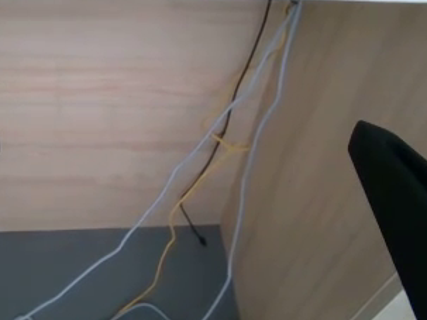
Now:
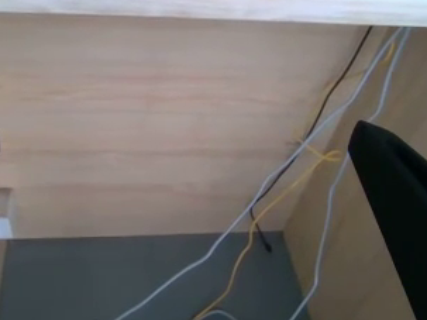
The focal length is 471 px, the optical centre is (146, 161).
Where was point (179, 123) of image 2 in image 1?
[91, 114]
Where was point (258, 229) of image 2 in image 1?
[189, 222]
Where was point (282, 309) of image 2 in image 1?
[210, 303]
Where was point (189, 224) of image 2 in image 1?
[122, 218]
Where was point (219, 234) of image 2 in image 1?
[154, 228]
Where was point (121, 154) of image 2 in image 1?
[39, 145]
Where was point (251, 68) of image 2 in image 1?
[153, 58]
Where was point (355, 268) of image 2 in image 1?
[268, 260]
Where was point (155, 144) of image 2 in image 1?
[71, 136]
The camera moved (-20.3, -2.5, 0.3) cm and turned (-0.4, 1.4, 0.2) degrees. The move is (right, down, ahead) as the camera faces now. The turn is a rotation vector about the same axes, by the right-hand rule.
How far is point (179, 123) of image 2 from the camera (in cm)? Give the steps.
Match in image 1: (91, 114)
Lens distortion: small
Without the rotation = (91, 114) rotated by (0.4, -1.4, -0.2) degrees = (79, 111)
Shift in x = 79 - 179 = -100 px
Pixels from centre = 79 - 146 = -67 px
Depth = (focal length × move right - pixels from centre × move ahead) / shift = (471 × (-20.3) - (-67) × 0.3) / (-100) = (-9561.3 - (-20.1)) / (-100) = -9541.2 / (-100) = 95.4 cm
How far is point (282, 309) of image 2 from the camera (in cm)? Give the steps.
Match in image 1: (210, 303)
Lens distortion: small
Without the rotation = (210, 303) rotated by (0.4, -1.4, -0.2) degrees = (199, 299)
Shift in x = 199 - 282 = -83 px
Pixels from centre = 199 - 146 = 53 px
Depth = (focal length × move right - pixels from centre × move ahead) / shift = (471 × (-20.3) - 53 × 0.3) / (-83) = (-9561.3 - 15.9) / (-83) = -9577.2 / (-83) = 115.4 cm
